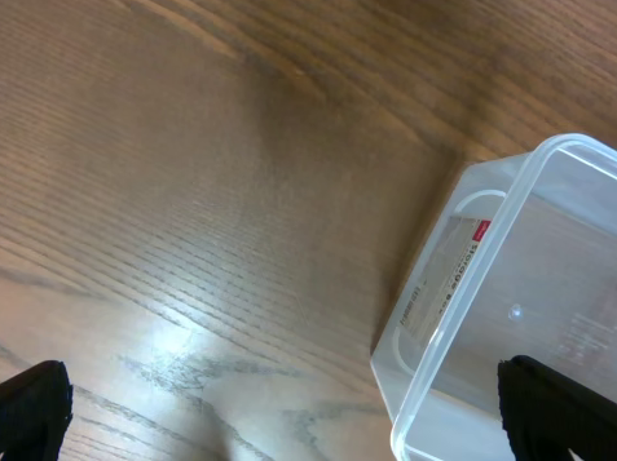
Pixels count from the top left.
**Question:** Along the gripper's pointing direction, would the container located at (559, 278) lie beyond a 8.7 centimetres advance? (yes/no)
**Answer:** Yes.

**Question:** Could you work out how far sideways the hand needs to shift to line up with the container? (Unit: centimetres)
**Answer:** 19.3 right

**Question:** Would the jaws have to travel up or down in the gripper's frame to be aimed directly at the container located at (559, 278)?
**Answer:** down

